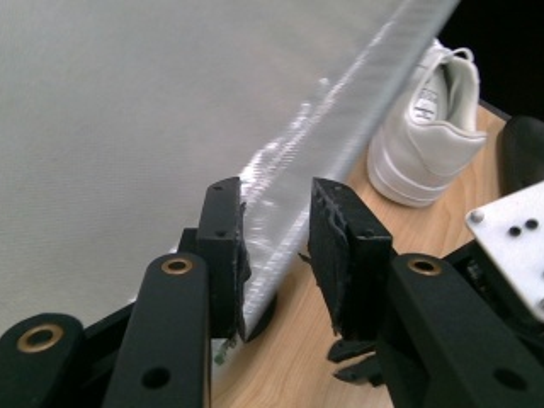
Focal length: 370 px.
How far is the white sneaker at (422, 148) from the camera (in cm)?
35.6
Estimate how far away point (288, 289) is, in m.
0.326
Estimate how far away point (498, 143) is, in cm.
47.0
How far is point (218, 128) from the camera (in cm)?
15.5
